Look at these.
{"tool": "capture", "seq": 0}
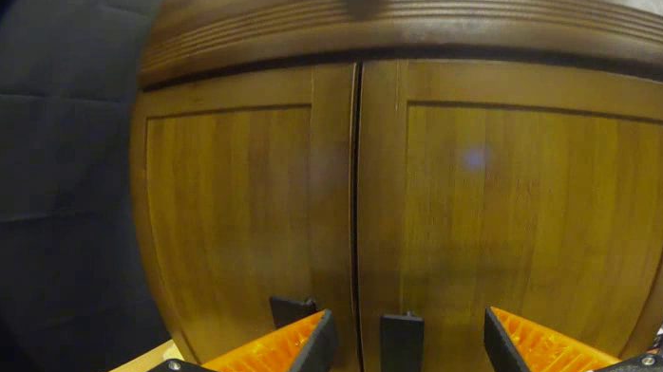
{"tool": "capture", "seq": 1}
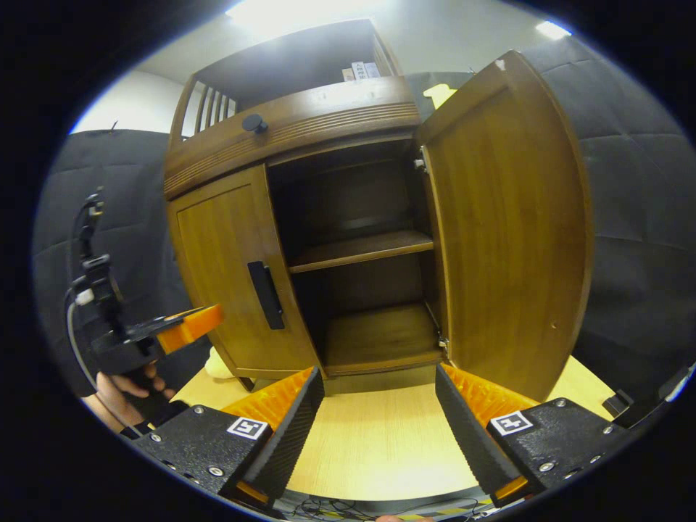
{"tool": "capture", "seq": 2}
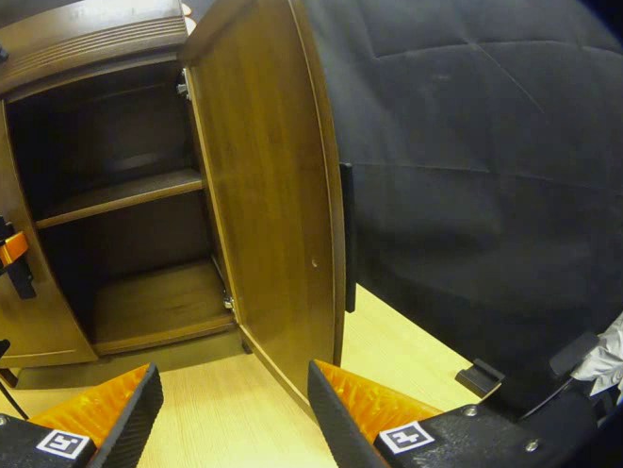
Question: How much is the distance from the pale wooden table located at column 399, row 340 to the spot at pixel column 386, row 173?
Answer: 564 millimetres.

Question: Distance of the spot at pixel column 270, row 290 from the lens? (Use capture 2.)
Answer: 303 millimetres.

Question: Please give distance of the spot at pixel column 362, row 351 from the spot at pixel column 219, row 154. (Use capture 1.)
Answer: 598 millimetres.

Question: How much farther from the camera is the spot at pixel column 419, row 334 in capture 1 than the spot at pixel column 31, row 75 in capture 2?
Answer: 322 millimetres.

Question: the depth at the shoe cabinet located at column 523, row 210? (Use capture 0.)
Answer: 158 millimetres.

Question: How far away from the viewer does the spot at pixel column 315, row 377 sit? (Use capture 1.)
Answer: 130 millimetres.

